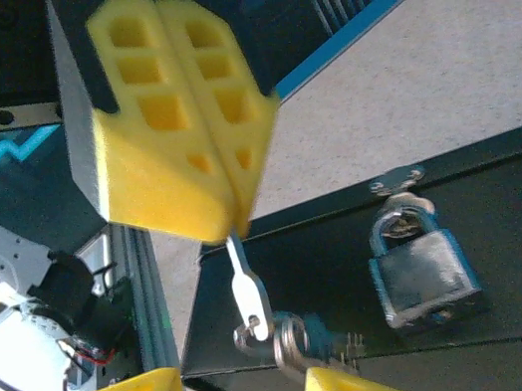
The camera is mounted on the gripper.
- check: width of the padlock at (427, 288) < 6 cm?
[a] Yes
[b] No
- [a] Yes
- How far away from the viewer does the padlock at (427, 288) sit?
[a] 12.5 cm
[b] 18.9 cm
[c] 28.5 cm
- [a] 12.5 cm
